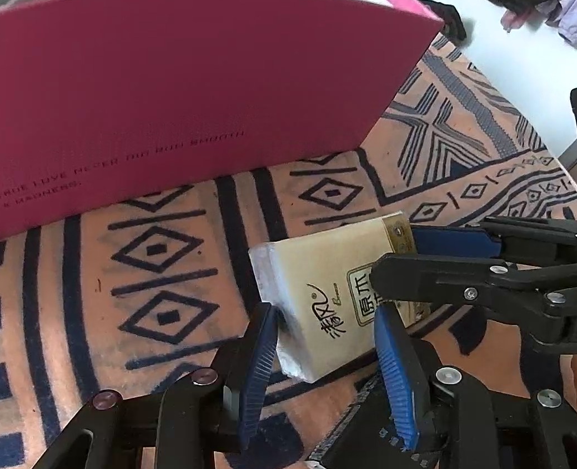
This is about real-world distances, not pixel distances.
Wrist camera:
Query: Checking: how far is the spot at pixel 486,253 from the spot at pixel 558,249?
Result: roughly 4 cm
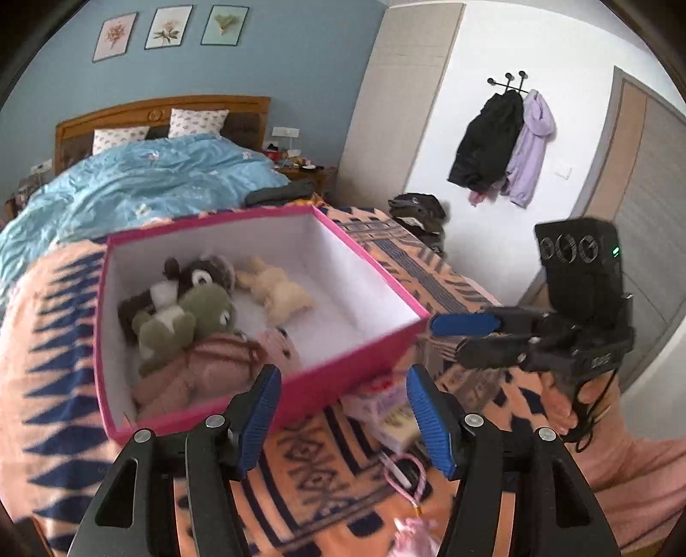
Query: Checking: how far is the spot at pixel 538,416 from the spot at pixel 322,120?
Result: roughly 248 cm
